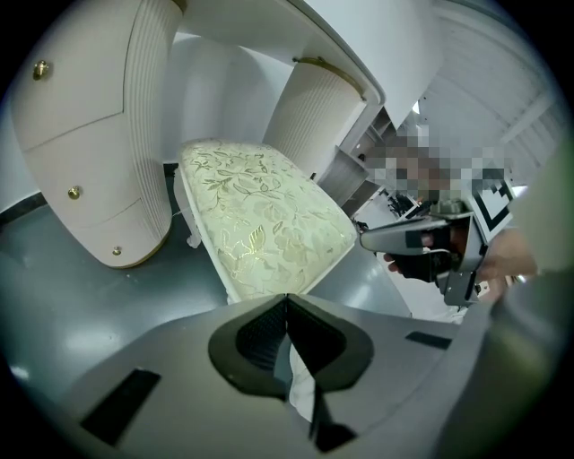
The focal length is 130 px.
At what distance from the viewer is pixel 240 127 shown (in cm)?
64.6

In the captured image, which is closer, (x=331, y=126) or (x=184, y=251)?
(x=331, y=126)

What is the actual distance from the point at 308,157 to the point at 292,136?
10.5 centimetres

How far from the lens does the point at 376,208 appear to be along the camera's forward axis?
3.205m

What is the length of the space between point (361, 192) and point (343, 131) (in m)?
0.888

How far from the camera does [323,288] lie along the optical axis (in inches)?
23.95

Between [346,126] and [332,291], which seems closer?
[332,291]

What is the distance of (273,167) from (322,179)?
1330mm

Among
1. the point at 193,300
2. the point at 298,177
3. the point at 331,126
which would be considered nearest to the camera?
the point at 298,177

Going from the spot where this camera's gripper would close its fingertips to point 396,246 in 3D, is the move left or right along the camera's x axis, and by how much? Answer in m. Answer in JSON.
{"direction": "right", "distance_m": 0.118}

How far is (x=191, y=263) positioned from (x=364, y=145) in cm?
189.9

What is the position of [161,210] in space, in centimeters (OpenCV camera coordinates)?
(-43.8, -6.8, 37.8)

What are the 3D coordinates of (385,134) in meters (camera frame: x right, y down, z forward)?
(1.092, -1.044, 1.113)

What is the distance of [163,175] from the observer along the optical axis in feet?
1.193

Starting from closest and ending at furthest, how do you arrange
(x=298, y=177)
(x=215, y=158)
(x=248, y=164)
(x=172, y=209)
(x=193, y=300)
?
(x=215, y=158)
(x=248, y=164)
(x=298, y=177)
(x=193, y=300)
(x=172, y=209)

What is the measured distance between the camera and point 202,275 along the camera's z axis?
1.425 feet

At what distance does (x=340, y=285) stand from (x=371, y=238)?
0.604m

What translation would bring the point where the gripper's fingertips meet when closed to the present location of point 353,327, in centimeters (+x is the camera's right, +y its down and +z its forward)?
(2.5, -0.6, -5.7)

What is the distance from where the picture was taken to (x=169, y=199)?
0.558m

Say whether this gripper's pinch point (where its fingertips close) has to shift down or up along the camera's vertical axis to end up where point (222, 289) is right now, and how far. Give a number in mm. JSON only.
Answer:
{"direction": "down", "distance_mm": 160}

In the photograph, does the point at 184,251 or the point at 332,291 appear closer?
the point at 184,251

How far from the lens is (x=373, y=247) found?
0.493 feet

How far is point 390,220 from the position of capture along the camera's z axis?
3140 mm

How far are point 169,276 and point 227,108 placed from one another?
2.637ft

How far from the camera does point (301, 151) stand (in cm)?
47.6

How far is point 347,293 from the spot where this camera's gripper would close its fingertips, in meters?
0.680

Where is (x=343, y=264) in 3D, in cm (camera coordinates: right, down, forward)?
(34.6, 20.7, 75.9)
